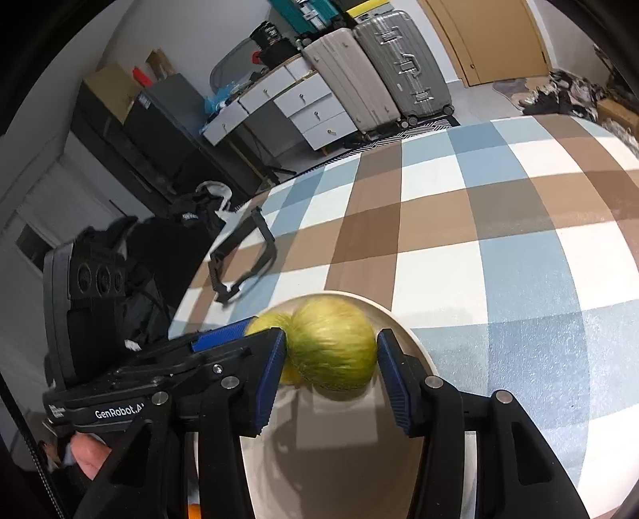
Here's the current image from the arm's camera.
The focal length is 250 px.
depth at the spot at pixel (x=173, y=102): 50.1 inches
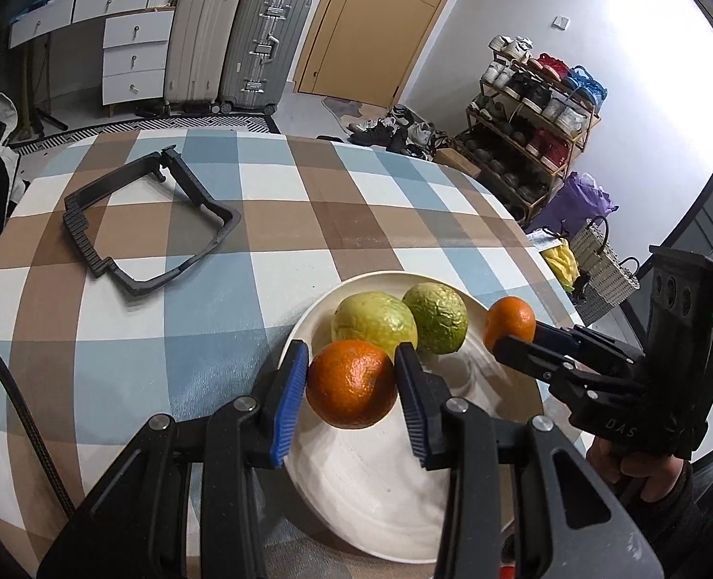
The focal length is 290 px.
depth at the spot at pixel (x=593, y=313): 35.3 inches
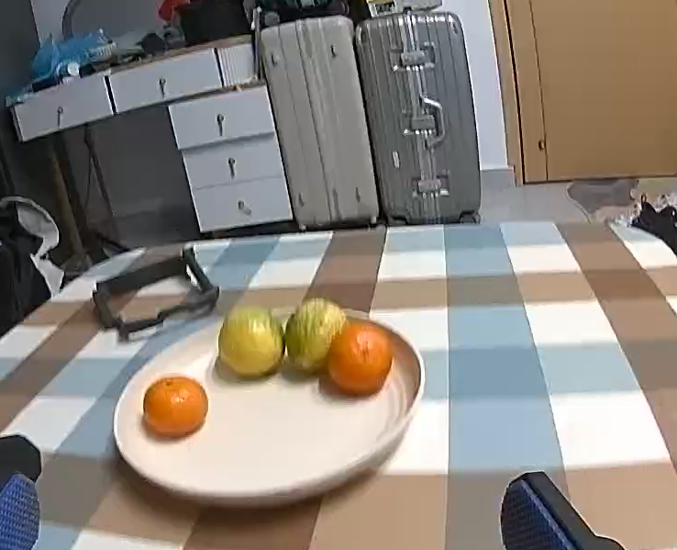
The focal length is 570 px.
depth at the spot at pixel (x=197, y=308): 19.8 inches
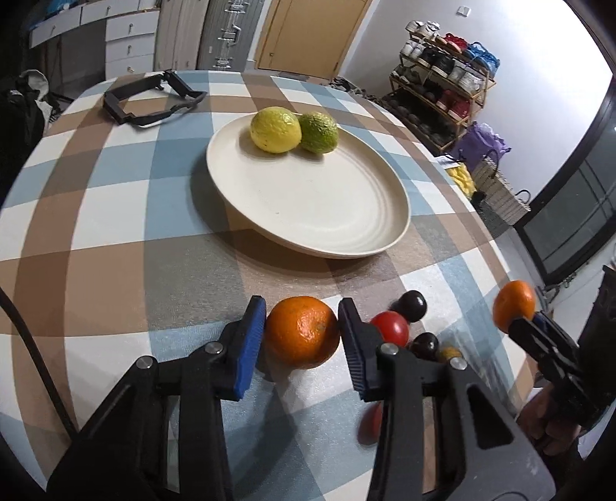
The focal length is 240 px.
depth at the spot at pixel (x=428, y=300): 7.6 inches
